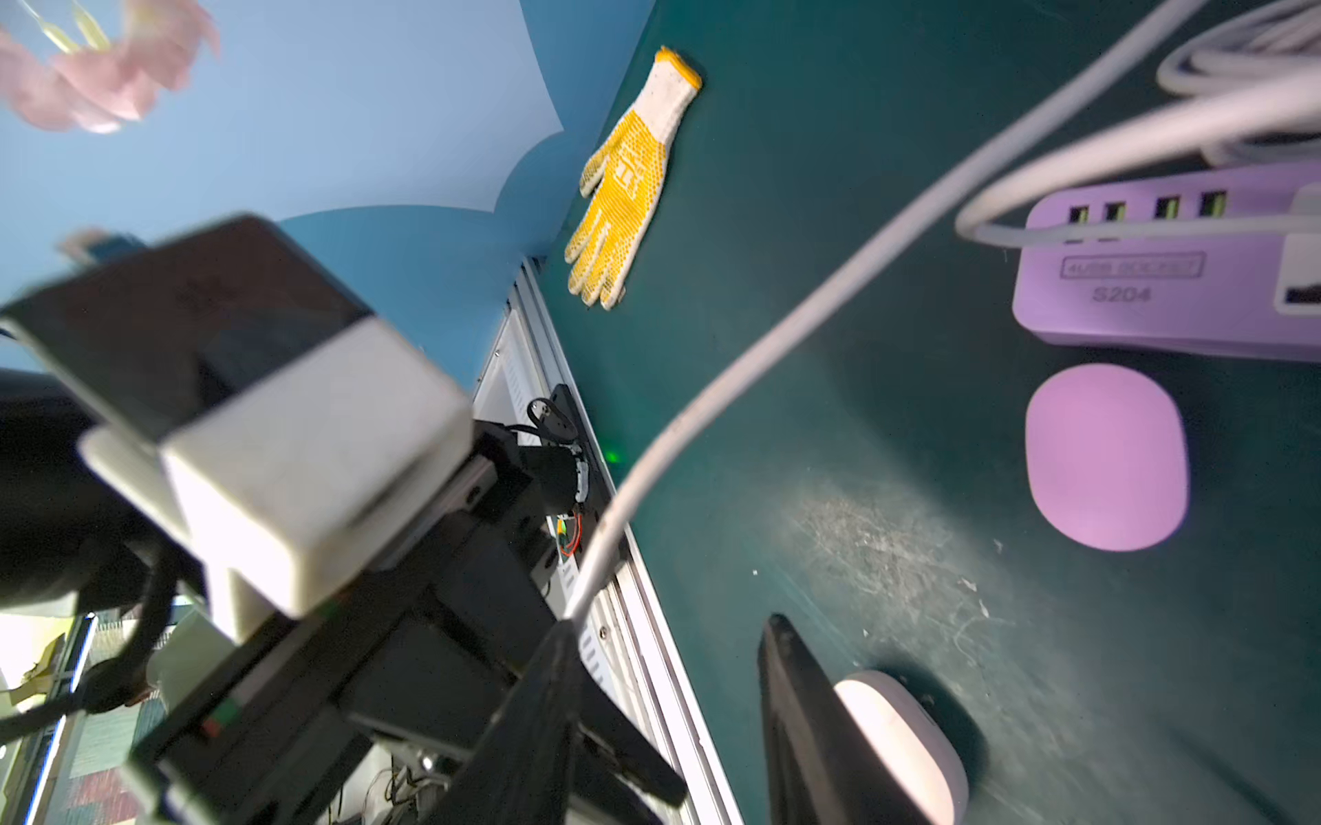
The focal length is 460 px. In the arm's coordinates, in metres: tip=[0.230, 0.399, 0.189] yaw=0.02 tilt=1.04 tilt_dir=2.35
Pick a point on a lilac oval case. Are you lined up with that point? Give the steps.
Lilac oval case: at (1108, 451)
Going straight down, the gripper lands at: (965, 567)
Error right in the picture ≈ 0.056 m
Error up in the picture ≈ 0.044 m
Picture right, in the arm's axes = (cos(yaw), sin(yaw)) = (cos(0.02), sin(0.02)) = (1.000, 0.020)
Picture up, in the arm's axes = (-sin(yaw), cos(yaw)) = (-0.020, 1.000)
Move = error right × picture right + error up × picture up = 0.056 × (1.000, 0.020) + 0.044 × (-0.020, 1.000) = (0.055, 0.045) m
Goal = tip + move = (0.230, 0.399) + (0.055, 0.045) = (0.285, 0.444) m
Distance to move = √(0.055² + 0.045²) = 0.071 m
Lined up (within 0.02 m)? 0.071 ≥ 0.02, so no
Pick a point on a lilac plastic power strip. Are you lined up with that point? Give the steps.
Lilac plastic power strip: at (1144, 276)
Going straight down, the gripper lands at: (965, 567)
Error right in the picture ≈ 0.073 m
Error up in the picture ≈ 0.095 m
Picture right, in the arm's axes = (cos(yaw), sin(yaw)) = (cos(0.02), sin(0.02)) = (1.000, 0.020)
Picture up, in the arm's axes = (-sin(yaw), cos(yaw)) = (-0.020, 1.000)
Move = error right × picture right + error up × picture up = 0.073 × (1.000, 0.020) + 0.095 × (-0.020, 1.000) = (0.071, 0.096) m
Goal = tip + move = (0.230, 0.399) + (0.071, 0.096) = (0.301, 0.495) m
Distance to move = √(0.071² + 0.096²) = 0.119 m
Lined up (within 0.02 m)? 0.119 ≥ 0.02, so no
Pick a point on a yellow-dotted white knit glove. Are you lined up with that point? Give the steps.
Yellow-dotted white knit glove: at (626, 167)
Going straight down, the gripper lands at: (965, 567)
Error right in the picture ≈ -0.243 m
Error up in the picture ≈ 0.310 m
Picture right, in the arm's axes = (cos(yaw), sin(yaw)) = (cos(0.02), sin(0.02)) = (1.000, 0.020)
Picture up, in the arm's axes = (-sin(yaw), cos(yaw)) = (-0.020, 1.000)
Move = error right × picture right + error up × picture up = -0.243 × (1.000, 0.020) + 0.310 × (-0.020, 1.000) = (-0.249, 0.305) m
Goal = tip + move = (0.230, 0.399) + (-0.249, 0.305) = (-0.019, 0.704) m
Distance to move = √((-0.249)² + 0.305²) = 0.394 m
Lined up (within 0.02 m)? 0.394 ≥ 0.02, so no
